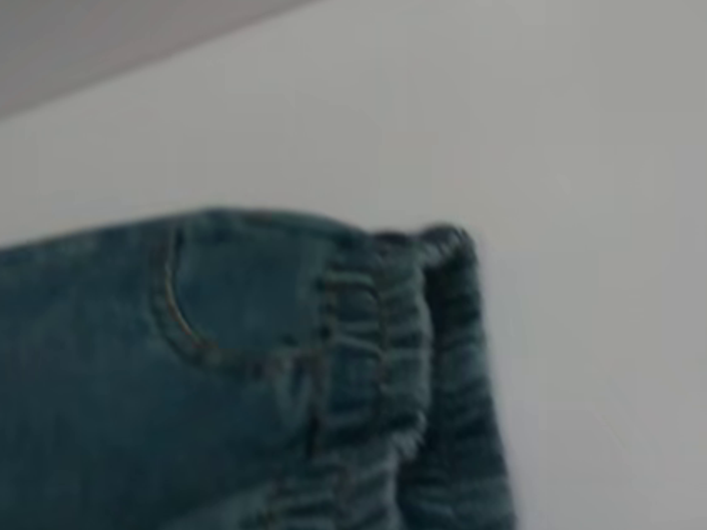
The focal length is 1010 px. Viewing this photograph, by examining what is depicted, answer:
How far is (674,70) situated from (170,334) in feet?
0.714

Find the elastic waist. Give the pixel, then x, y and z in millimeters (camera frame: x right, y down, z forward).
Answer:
(421, 392), at (22, 42, 332)

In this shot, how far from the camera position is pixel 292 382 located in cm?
35.8

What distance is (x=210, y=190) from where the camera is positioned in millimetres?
444

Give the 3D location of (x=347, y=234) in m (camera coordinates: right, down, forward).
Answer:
(-0.002, -0.012, 0.377)

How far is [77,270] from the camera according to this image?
0.433m

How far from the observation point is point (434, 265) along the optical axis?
351mm

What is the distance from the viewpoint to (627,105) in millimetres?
379

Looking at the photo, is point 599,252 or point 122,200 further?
point 122,200

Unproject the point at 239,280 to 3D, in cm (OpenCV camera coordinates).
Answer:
(-4.4, 0.6, 39.0)

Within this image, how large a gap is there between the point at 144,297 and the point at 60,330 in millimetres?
40

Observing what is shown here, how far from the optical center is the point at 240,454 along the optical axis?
0.355m

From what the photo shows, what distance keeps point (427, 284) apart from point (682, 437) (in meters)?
0.104

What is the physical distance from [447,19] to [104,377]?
21.2 cm

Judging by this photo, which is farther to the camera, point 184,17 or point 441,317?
point 184,17

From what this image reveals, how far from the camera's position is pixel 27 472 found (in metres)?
0.391

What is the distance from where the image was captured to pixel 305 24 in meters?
0.487
